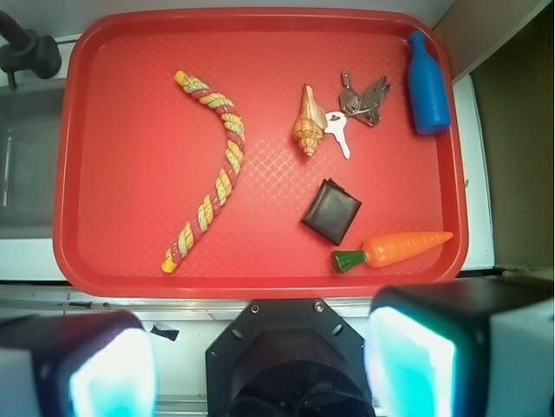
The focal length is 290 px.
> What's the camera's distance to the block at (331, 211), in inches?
10.5 in from the camera.
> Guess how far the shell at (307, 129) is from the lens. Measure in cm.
It's about 26.2 cm away.
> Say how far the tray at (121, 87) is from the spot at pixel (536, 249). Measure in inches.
Best guess: 17.7 in.
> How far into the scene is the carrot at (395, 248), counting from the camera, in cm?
26.2 cm, roughly.
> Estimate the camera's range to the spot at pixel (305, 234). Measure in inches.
Around 11.2 in.
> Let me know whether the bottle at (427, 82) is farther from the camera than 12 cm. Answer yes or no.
yes
